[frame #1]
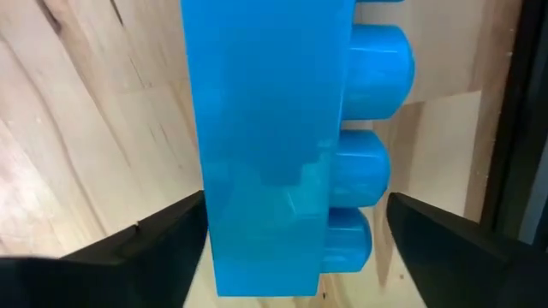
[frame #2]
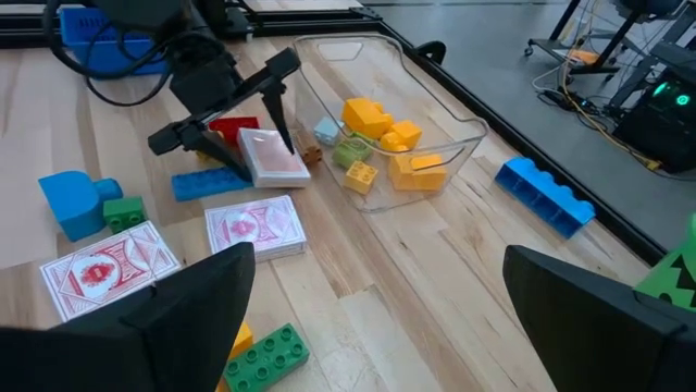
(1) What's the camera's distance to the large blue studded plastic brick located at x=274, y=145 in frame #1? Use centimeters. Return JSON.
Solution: {"answer_cm": 7.4}
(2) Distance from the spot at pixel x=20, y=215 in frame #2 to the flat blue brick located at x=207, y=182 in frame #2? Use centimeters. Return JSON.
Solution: {"answer_cm": 17.6}
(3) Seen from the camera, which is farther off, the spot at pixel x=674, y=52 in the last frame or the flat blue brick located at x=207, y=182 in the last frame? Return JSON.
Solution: {"answer": "spot at pixel x=674, y=52 in the last frame"}
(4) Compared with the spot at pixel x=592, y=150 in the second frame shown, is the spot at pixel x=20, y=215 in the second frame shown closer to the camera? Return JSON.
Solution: {"answer": true}
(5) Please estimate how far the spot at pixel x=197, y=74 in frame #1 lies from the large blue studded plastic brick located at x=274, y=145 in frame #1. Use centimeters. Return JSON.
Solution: {"answer_cm": 2.6}
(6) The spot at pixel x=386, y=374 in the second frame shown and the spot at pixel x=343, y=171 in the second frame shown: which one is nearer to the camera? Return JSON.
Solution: {"answer": "spot at pixel x=386, y=374 in the second frame shown"}
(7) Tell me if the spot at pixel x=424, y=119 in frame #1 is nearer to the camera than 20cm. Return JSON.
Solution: {"answer": true}
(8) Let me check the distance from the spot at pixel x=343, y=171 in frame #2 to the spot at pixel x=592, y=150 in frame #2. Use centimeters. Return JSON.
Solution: {"answer_cm": 257.1}
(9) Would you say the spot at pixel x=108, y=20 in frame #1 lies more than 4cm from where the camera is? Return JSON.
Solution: {"answer": true}
